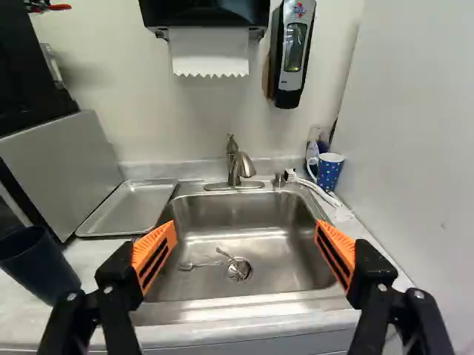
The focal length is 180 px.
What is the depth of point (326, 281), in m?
0.471
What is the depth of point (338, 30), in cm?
59.5
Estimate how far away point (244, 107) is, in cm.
71.5
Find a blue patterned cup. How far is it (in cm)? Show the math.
Pixel: (331, 162)
Edge pixels: (318, 171), (339, 173)
Apparent size = sqrt((339 - 318)^2 + (173 - 171)^2) = 21 px
Real size: about 7.8 cm
Distance from the camera = focal length * real size / apparent size = 180 * 7.8 / 21 = 66.9 cm
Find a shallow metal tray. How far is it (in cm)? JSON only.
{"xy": [130, 211], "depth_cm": 64.0}
